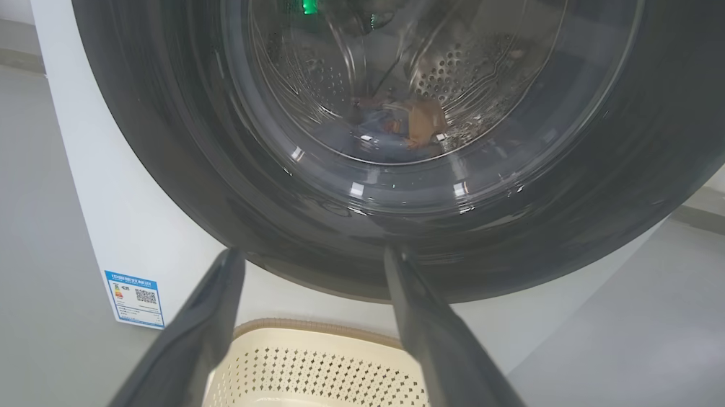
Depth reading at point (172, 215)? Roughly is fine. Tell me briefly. 342mm, roughly.
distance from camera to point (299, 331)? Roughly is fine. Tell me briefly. Around 418mm.
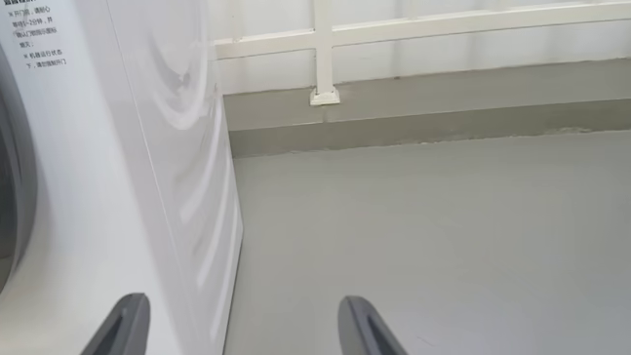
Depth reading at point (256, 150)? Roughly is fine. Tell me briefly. 1123mm, roughly.
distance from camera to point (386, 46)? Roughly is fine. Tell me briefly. Around 1221mm.
